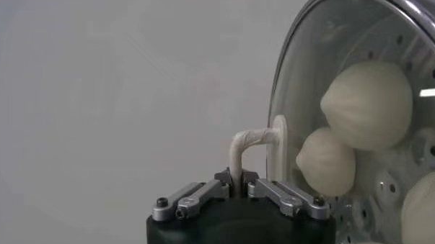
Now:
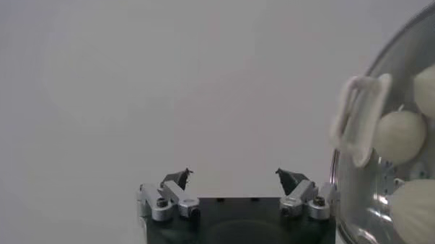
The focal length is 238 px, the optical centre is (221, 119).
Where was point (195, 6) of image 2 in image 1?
[48, 65]
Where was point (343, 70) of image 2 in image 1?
[252, 70]
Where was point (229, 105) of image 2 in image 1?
[144, 161]
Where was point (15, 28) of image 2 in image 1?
out of view
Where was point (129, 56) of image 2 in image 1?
out of view
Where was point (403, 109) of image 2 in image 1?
[321, 123]
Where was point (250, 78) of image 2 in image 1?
[154, 122]
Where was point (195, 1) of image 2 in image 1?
[45, 58]
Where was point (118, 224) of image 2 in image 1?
out of view
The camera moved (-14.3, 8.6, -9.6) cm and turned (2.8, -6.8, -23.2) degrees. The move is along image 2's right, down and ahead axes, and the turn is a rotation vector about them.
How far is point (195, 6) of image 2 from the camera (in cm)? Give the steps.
Match in image 1: (48, 65)
Lens distortion: small
With the camera's turn undone = (48, 65) rotated by (-2.8, 6.8, 23.2) degrees = (119, 27)
Parallax in x = 119 − 195 = -76 px
Pixels from centre = 119 − 221 = -102 px
Depth = (focal length × move right − pixels from centre × move ahead) ÷ parallax = (238 × (-14.3) − (-102) × (-9.6)) ÷ (-76) = (-3403.4 − 979.2) ÷ (-76) = -4382.6 ÷ (-76) = 57.7 cm
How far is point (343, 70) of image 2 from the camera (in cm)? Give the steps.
Match in image 1: (252, 70)
Lens distortion: small
With the camera's turn undone = (252, 70) rotated by (-2.8, 6.8, 23.2) degrees = (295, 103)
Parallax in x = 295 − 343 = -48 px
Pixels from centre = 295 − 221 = 74 px
Depth = (focal length × move right − pixels from centre × move ahead) ÷ parallax = (238 × (-14.3) − 74 × (-9.6)) ÷ (-48) = (-3403.4 − (-710.4)) ÷ (-48) = -2693 ÷ (-48) = 56.1 cm
